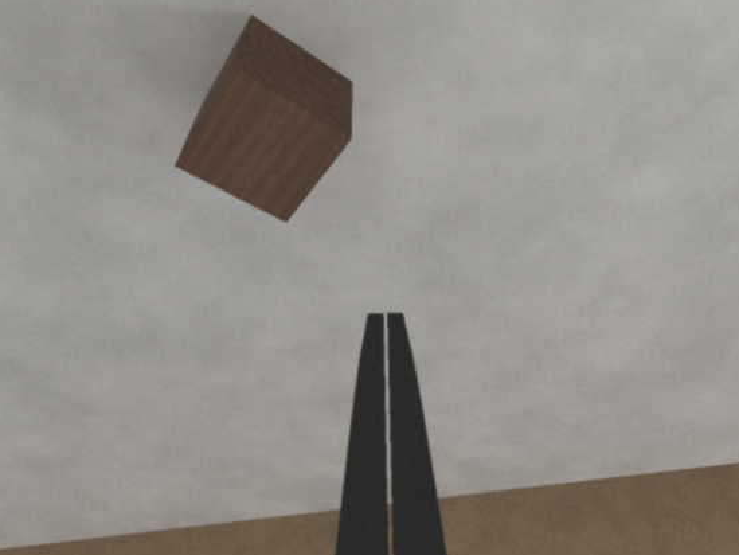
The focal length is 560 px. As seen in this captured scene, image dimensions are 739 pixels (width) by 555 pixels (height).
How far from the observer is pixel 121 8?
21.5cm

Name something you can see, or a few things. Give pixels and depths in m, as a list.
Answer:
- block (269, 122): 0.197 m

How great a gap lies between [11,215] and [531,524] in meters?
0.54

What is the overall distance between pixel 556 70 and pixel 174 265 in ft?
0.72

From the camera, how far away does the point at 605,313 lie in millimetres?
344

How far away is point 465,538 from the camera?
584 mm

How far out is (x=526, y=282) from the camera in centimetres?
32.4

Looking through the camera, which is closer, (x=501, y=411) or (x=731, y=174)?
(x=731, y=174)

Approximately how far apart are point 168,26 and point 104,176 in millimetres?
86

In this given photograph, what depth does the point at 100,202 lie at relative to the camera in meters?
0.28

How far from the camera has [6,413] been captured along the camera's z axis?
0.41m

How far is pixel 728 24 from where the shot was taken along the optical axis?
0.22 meters

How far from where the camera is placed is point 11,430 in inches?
16.88

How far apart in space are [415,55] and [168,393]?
291mm

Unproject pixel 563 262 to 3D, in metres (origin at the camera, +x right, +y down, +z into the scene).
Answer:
(0.111, -0.008, 0.313)

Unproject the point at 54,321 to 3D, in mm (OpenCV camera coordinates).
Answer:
(-191, 27, 343)
